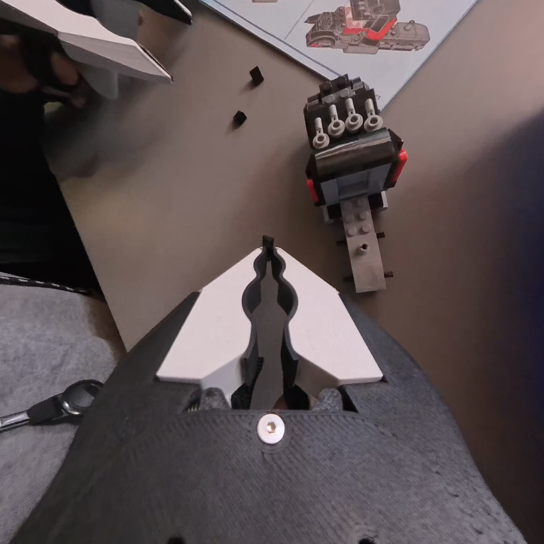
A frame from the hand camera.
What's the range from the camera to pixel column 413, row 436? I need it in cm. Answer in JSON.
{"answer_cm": 5.3}
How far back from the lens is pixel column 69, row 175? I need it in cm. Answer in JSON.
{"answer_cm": 24.2}
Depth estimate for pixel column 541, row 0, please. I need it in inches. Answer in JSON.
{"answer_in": 4.9}
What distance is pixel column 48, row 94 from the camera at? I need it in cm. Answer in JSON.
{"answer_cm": 21.7}
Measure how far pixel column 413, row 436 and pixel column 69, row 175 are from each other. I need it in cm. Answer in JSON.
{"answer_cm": 34.1}
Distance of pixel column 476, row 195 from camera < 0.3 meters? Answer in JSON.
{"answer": true}
